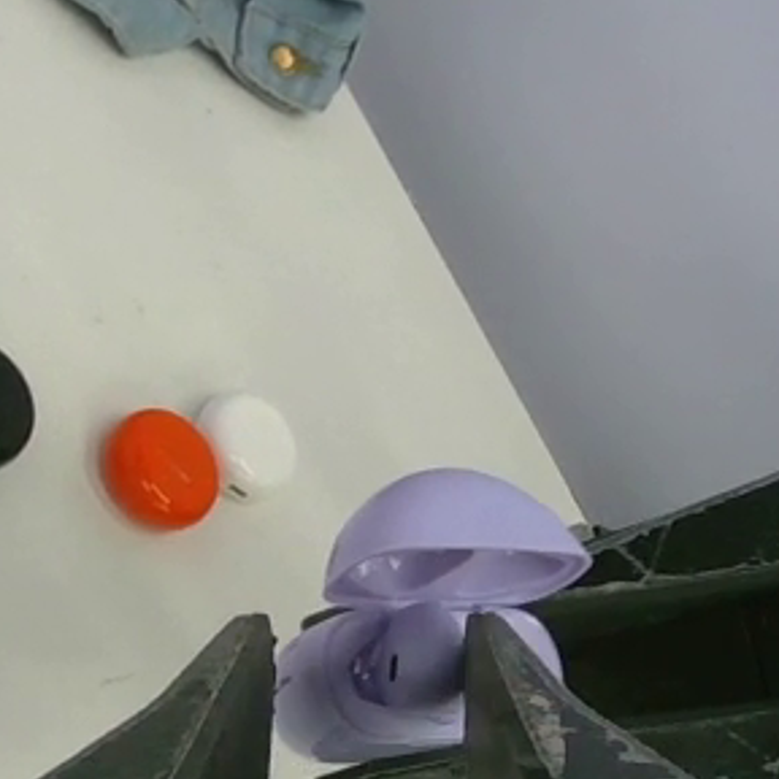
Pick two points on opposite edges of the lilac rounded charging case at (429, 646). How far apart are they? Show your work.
Actual size ≈ 4.5 cm
Edge pixels: (376, 756), (509, 484)
Size in the image = √((509 − 376)² + (756 − 484)²) = 303 px
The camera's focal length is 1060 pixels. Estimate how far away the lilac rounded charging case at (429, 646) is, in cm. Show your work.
Distance from the camera = focal length × actual size / size in the image = 1060 × 4.5 / 303 = 15.7 cm
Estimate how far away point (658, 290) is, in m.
0.68
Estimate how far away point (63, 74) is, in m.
0.47
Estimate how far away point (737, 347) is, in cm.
66.7
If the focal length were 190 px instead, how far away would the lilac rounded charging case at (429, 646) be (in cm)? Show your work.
Distance from the camera = focal length × actual size / size in the image = 190 × 4.5 / 303 = 2.8 cm
